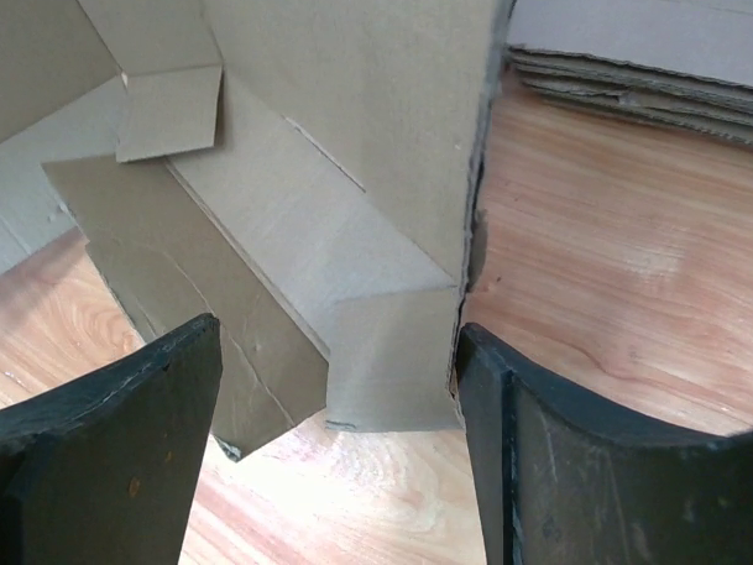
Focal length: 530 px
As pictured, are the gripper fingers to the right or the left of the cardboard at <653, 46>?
left
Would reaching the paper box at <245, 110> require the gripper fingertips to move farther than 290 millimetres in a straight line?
no
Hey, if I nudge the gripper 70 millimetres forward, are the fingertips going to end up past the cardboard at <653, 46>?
no
